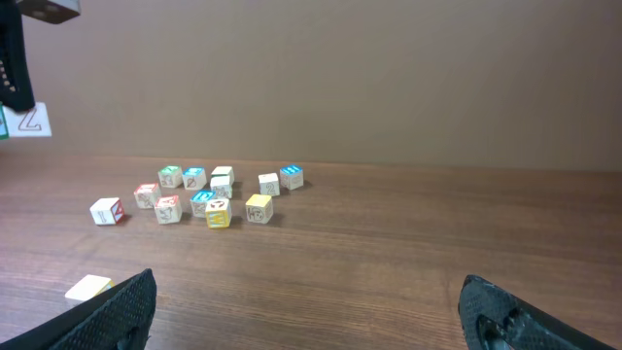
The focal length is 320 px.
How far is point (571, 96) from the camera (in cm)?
50.8
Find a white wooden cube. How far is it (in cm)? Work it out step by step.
Pixel: (167, 204)
Opposite edges: (165, 196), (171, 223)
Apparent span = √((171 - 165)² + (223 - 196)²) = 28 px
Real span ≈ 4.0 cm
Depth = focal length × real span / apparent span = 320 × 4.0 / 28 = 45.7 cm
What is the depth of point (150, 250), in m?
0.412
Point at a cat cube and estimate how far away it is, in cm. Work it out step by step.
Pixel: (107, 210)
Opposite edges: (106, 199), (108, 224)
Apparent span = √((108 - 106)² + (224 - 199)²) = 25 px
Real span ≈ 3.8 cm
Depth = focal length × real span / apparent span = 320 × 3.8 / 25 = 48.6 cm
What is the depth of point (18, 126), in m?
0.246
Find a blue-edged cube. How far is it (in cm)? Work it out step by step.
Pixel: (293, 180)
Opposite edges: (290, 165), (293, 189)
Apparent span = √((293 - 290)² + (189 - 165)²) = 24 px
Real span ≈ 4.0 cm
Depth = focal length × real span / apparent span = 320 × 4.0 / 24 = 53.3 cm
